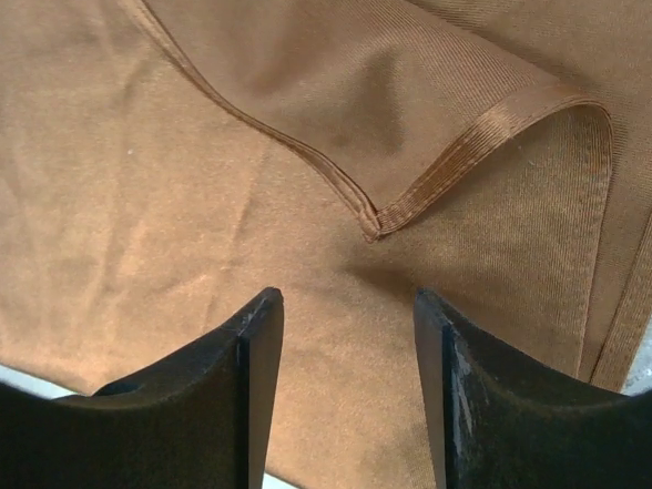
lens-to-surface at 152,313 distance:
8.5 inches
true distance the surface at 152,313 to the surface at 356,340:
3.8 inches
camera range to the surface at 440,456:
4.1 inches
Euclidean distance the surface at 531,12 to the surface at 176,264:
6.1 inches
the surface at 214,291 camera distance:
7.7 inches
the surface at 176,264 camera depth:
7.9 inches
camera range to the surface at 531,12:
4.8 inches
